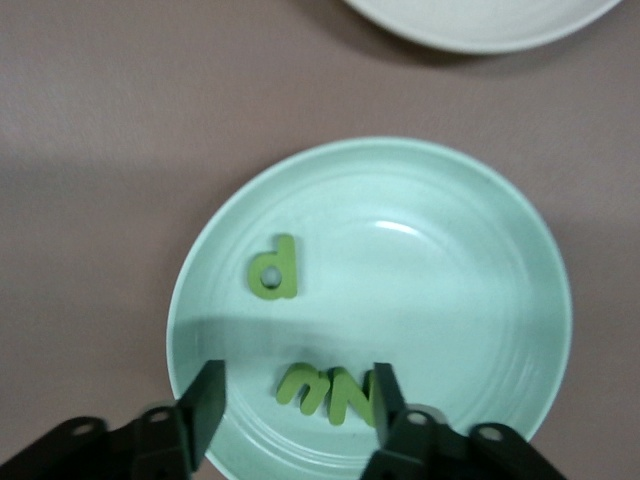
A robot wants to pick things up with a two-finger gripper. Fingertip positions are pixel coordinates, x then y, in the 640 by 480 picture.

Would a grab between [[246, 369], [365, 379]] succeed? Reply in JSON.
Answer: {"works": false, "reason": "slips"}

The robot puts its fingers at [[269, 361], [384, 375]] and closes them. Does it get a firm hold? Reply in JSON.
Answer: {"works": false, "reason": "slips"}

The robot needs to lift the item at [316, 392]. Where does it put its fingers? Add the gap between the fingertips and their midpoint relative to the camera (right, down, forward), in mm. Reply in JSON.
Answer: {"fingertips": [[264, 387], [382, 401]], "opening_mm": 63, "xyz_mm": [1, 79, 204]}

